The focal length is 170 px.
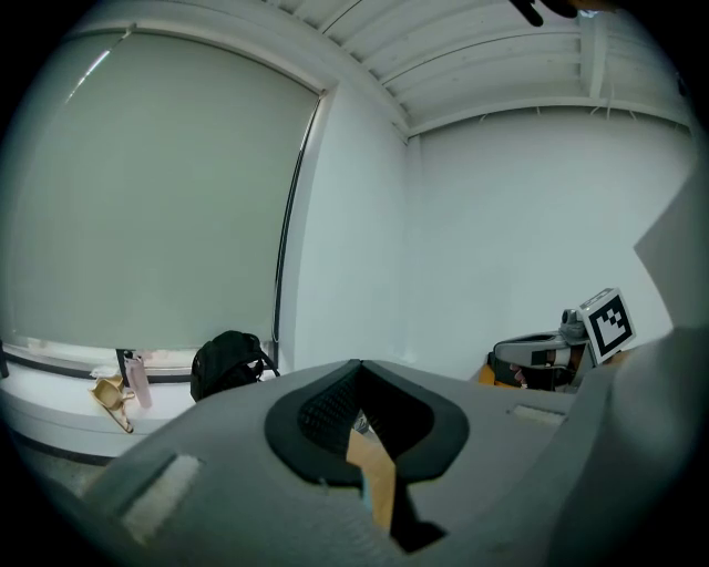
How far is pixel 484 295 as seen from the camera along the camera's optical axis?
110.2cm

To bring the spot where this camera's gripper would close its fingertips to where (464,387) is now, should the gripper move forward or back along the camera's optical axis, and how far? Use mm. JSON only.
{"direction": "back", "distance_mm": 48}

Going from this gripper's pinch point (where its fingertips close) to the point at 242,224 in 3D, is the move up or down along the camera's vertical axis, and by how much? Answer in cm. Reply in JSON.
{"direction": "up", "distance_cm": 35.5}

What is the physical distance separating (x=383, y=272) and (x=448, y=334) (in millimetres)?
751

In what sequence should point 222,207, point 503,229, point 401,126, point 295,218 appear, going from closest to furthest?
point 222,207 < point 295,218 < point 503,229 < point 401,126

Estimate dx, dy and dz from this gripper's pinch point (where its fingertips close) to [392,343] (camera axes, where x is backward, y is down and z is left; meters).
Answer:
(-1.373, 0.541, -0.337)

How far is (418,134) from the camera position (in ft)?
4.728

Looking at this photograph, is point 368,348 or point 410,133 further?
point 410,133

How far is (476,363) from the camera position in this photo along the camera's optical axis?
42.21 inches

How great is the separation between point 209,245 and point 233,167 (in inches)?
17.31

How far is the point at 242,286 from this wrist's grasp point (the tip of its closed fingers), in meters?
0.946

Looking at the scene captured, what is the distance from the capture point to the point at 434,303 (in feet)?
4.434

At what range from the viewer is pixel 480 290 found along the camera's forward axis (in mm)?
1126

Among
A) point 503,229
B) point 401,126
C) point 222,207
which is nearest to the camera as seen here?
point 222,207

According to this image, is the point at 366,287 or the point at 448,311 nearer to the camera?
the point at 366,287

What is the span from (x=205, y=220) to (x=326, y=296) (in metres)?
0.754

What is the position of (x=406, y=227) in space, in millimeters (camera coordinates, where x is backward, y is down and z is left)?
(-1521, -500, -480)

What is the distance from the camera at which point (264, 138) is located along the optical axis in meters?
0.765

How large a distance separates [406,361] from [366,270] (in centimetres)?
98.0

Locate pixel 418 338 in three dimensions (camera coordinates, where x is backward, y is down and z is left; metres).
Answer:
(-1.417, 0.528, -0.565)

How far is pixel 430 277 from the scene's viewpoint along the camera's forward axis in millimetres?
1388

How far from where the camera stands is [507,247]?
3.288 feet

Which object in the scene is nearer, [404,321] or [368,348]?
[368,348]

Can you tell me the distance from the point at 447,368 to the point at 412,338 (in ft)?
1.309

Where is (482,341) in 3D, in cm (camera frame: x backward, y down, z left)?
(-107.3, 47.8, -98.0)

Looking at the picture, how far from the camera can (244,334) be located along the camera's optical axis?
0.748 meters

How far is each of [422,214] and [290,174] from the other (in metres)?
1.170
